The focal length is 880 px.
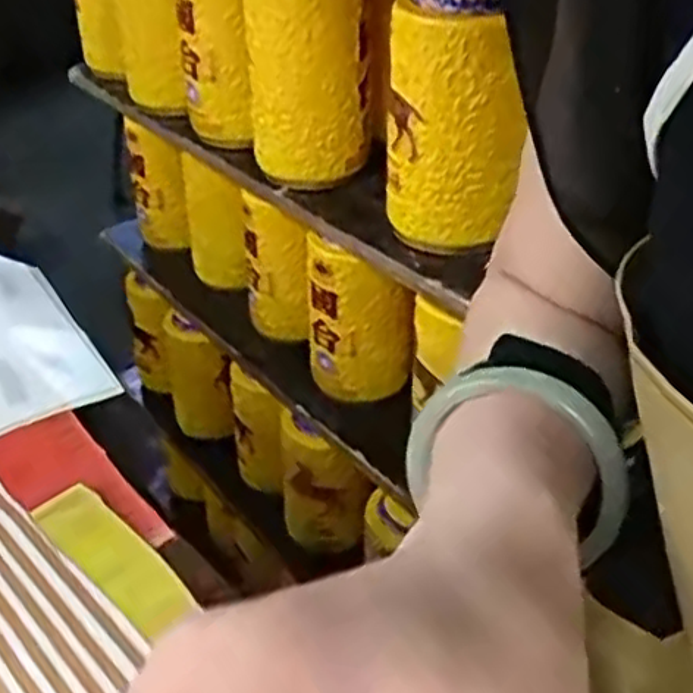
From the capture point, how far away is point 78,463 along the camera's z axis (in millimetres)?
420

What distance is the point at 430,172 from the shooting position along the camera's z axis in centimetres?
55.0

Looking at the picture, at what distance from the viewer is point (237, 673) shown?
0.497ft

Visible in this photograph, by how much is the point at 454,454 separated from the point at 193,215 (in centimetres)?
74.6

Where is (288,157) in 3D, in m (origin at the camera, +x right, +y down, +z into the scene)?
(-0.044, -0.142, 0.654)

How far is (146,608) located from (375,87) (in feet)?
1.406

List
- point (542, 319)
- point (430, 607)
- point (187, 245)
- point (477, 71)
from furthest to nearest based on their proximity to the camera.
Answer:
point (187, 245), point (477, 71), point (542, 319), point (430, 607)

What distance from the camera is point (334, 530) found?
0.869 meters

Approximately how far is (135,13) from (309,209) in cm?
27.7

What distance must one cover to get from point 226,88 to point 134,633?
0.473m

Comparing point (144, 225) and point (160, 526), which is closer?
point (160, 526)

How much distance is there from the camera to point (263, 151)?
66.9 cm

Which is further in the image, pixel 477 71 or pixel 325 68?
pixel 325 68

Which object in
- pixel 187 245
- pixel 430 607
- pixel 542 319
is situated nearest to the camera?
pixel 430 607

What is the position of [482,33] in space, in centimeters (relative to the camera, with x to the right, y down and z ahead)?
(7.8, -18.0, 50.1)

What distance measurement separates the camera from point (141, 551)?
37.9 centimetres

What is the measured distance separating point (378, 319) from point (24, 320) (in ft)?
0.968

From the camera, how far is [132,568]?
1.227 feet

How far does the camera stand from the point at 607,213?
27.7 cm

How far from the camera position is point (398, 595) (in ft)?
0.573

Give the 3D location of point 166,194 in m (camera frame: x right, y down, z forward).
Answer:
(-0.197, -0.167, 0.956)

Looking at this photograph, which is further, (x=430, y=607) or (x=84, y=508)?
(x=84, y=508)

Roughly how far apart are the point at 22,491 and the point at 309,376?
396mm
